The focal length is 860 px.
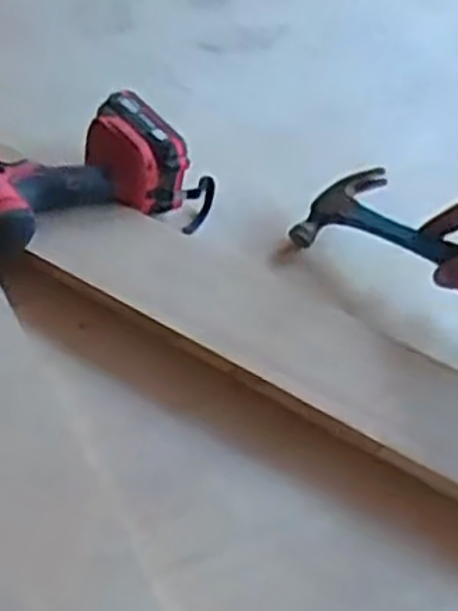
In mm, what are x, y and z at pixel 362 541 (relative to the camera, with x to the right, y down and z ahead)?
(97, 176, 647)

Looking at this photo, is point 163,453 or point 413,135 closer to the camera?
point 163,453

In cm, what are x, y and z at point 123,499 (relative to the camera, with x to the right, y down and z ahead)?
(-8.0, 14.9, 64.4)

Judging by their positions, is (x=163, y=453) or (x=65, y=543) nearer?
(x=65, y=543)

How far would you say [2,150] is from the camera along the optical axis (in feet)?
2.73

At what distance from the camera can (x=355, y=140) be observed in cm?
94.6

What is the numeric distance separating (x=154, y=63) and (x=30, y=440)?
52.0 cm

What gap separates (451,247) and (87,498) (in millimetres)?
382

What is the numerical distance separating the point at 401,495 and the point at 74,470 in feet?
0.81

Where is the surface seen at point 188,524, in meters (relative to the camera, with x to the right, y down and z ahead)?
(-0.031, 0.166, 0.642)

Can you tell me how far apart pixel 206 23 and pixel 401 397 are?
58.3 centimetres

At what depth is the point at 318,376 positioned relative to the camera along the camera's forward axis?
0.70 m

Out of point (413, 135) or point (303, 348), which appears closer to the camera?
point (303, 348)

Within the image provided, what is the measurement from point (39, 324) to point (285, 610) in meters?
0.31

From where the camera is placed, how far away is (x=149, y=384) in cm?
71.4

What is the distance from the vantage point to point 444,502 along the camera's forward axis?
66.0cm

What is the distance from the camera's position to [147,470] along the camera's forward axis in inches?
26.12

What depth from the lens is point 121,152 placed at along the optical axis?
31.24 inches

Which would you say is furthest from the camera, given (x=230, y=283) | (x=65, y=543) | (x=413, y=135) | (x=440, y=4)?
(x=440, y=4)

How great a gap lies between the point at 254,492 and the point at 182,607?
10.9 centimetres

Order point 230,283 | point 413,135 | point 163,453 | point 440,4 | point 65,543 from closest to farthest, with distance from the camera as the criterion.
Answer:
point 65,543 → point 163,453 → point 230,283 → point 413,135 → point 440,4

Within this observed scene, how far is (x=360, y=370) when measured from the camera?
706 mm

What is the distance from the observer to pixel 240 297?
0.74 meters
